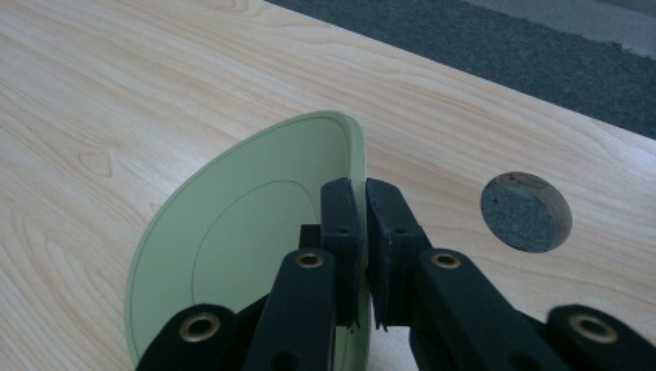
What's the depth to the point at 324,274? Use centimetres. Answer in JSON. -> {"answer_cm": 6.7}
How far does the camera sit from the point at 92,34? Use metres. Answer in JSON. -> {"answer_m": 0.277}
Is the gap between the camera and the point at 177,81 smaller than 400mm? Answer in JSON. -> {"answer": true}
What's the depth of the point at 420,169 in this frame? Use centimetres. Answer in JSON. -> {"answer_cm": 20.7}
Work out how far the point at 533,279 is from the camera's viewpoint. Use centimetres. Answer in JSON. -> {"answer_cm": 17.5}
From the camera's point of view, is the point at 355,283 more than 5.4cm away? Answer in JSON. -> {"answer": true}
